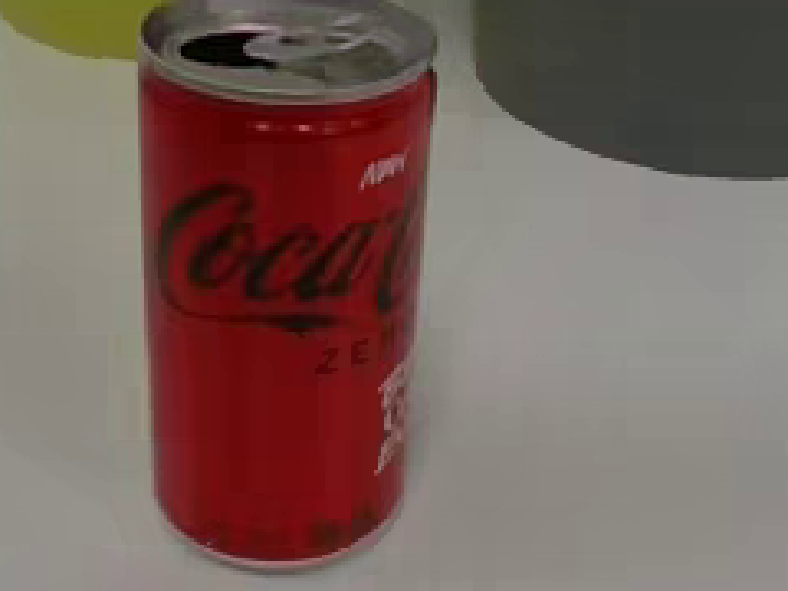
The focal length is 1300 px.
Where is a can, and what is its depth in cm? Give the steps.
Location: (287, 274)
Opposite edges: (146, 275), (418, 275)
Size in pixels = 418 − 146 = 272 px
Actual size ≈ 4.9 cm
Depth = focal length × actual size / size in pixels = 1300 × 4.9 / 272 = 23.4 cm
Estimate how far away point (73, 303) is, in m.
0.331
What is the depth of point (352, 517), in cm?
24.8
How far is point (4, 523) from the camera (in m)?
0.260
